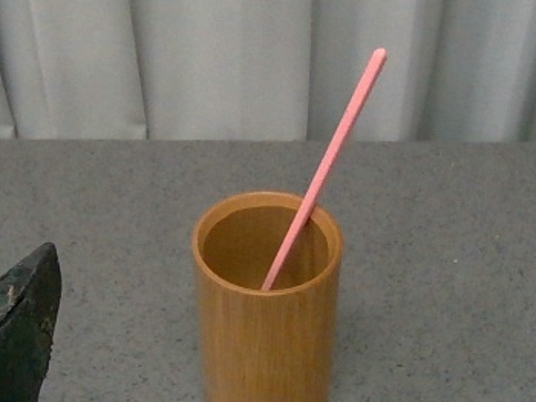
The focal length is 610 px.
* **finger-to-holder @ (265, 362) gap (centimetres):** 23.9
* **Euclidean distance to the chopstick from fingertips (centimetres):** 23.7
